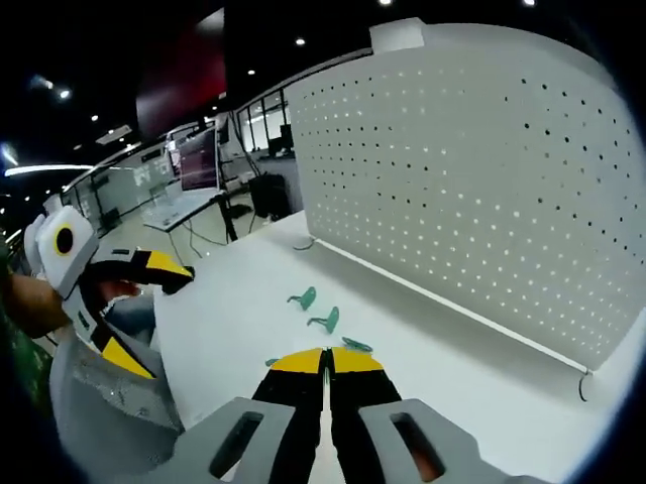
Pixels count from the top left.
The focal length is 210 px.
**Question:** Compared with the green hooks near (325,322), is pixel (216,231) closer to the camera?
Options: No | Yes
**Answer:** No

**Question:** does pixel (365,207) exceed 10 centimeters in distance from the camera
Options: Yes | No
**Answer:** Yes

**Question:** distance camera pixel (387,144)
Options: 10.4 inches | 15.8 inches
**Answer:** 10.4 inches

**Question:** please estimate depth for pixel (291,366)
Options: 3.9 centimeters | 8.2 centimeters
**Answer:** 8.2 centimeters

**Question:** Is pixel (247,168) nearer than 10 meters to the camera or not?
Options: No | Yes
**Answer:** Yes

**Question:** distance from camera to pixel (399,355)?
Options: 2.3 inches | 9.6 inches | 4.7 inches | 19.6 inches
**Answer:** 9.6 inches

